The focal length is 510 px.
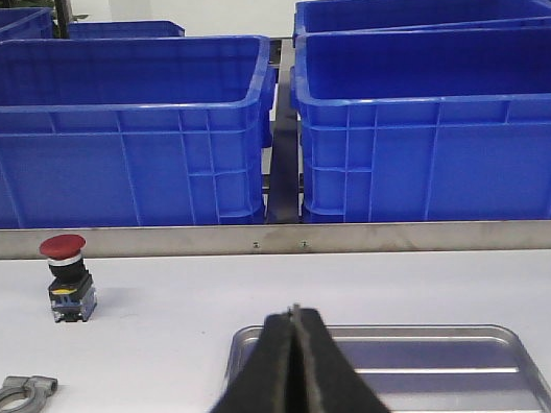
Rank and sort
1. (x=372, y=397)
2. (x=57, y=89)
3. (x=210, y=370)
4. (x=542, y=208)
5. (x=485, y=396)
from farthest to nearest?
(x=57, y=89) > (x=542, y=208) > (x=210, y=370) > (x=485, y=396) > (x=372, y=397)

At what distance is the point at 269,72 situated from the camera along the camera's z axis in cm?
65.6

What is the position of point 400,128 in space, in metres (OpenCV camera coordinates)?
(0.127, -0.079, 0.524)

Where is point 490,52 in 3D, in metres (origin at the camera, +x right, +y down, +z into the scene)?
(0.321, -0.229, 0.768)

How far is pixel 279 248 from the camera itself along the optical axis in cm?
59.3

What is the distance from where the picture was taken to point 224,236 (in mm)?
588

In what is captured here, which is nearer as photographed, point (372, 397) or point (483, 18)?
point (372, 397)

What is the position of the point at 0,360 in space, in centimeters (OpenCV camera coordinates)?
(-22.9, 12.8, 43.5)

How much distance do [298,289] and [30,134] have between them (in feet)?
1.057

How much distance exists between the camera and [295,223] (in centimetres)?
58.5

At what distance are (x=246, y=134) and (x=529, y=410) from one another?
1.159ft

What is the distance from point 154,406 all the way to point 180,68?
1.844ft

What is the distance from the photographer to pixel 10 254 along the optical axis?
2.002ft

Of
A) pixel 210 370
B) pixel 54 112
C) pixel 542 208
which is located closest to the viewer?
pixel 210 370

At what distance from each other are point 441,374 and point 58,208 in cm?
44.4

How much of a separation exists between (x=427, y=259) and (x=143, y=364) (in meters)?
0.318

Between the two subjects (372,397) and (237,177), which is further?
(237,177)

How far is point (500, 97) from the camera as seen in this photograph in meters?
0.505

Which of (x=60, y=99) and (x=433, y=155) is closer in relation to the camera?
(x=433, y=155)

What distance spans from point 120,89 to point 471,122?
1.793 feet

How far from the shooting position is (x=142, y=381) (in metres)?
0.404

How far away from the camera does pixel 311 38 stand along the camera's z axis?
769mm

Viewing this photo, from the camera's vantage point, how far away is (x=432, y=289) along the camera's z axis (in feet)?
1.664
